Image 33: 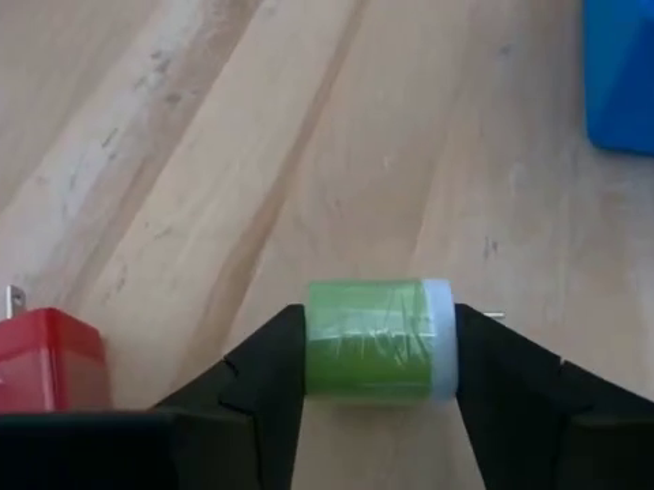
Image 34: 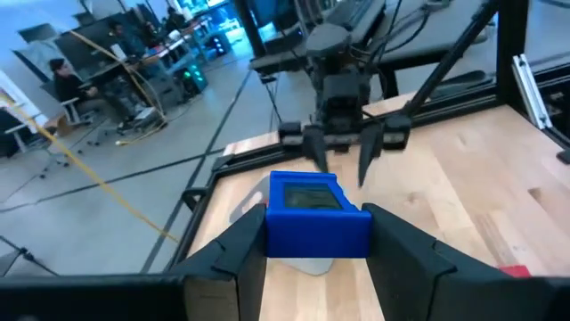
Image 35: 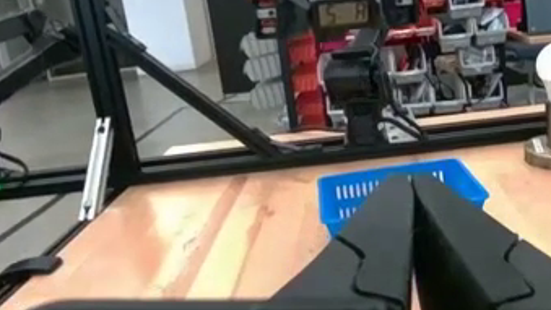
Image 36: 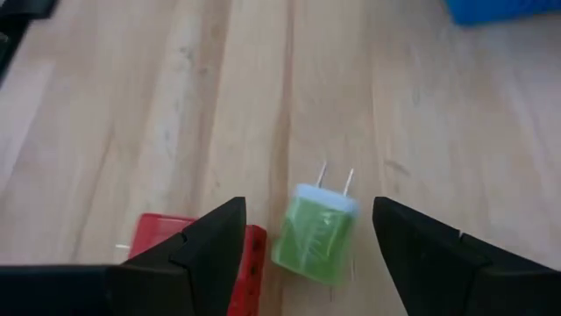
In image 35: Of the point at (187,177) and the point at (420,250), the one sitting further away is the point at (187,177).
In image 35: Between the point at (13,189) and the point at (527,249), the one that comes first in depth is the point at (527,249).
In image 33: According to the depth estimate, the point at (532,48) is 17.9 centimetres from the camera.
